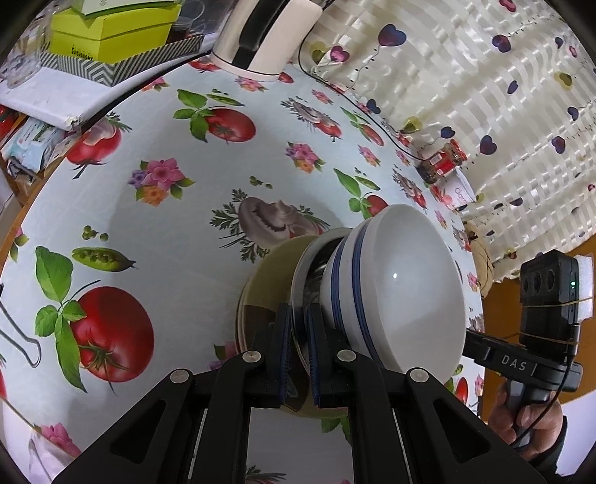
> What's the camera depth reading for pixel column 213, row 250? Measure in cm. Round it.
18 cm.
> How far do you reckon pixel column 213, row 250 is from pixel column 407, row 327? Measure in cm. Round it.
16 cm.
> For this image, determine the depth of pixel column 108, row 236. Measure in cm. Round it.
14 cm.
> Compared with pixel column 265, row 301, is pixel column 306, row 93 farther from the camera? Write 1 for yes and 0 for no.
1
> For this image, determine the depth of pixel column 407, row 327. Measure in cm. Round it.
14 cm.
